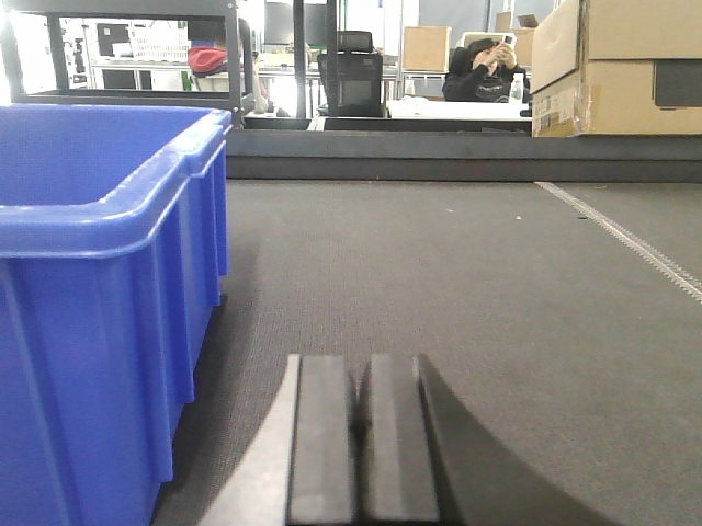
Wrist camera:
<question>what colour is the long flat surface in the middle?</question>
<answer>it's dark grey.</answer>
<question>Where along the depth axis is the blue bin @ (100, 308), counting from the camera?</question>
<answer>Looks like 21.3 cm.</answer>
<question>Distance to point (564, 472) exceeds distance to point (129, 448) by how much?</question>
<answer>By about 7.0 cm.</answer>
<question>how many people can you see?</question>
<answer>there's one person, in the background.</answer>
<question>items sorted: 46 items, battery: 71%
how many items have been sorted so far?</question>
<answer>46 items have been sorted so far.</answer>
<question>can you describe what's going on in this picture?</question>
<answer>a wide, dark grey belt-like surface stretches away from the camera, with a big blue plastic bin on the left and the gripper's jaws at the bottom. in the background there are cardboard boxes, an office chair, and a person in dark clothes holding up a phone.</answer>
